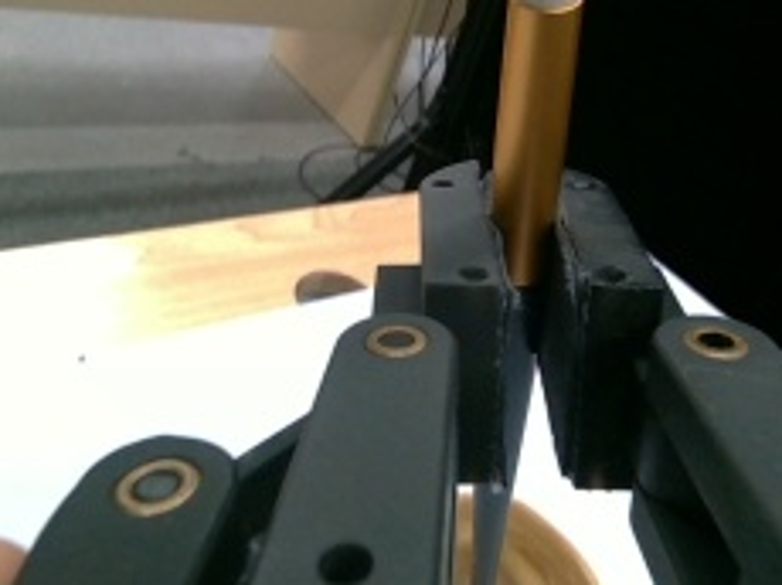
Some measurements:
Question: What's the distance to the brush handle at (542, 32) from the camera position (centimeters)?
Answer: 8.4 cm

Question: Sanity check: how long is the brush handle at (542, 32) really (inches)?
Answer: 1.4 in

